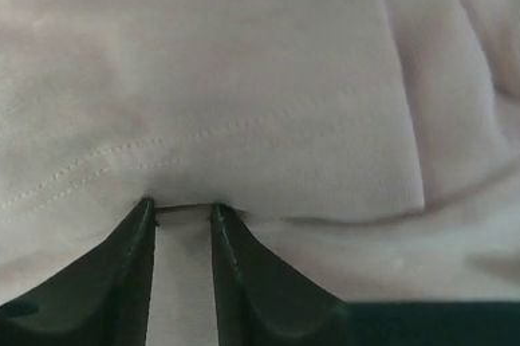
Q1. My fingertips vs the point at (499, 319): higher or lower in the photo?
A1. higher

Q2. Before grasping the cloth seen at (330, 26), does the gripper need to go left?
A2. no

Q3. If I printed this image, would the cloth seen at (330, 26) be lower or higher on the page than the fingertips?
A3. higher

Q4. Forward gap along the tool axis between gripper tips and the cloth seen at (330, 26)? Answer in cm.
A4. 2.4 centimetres

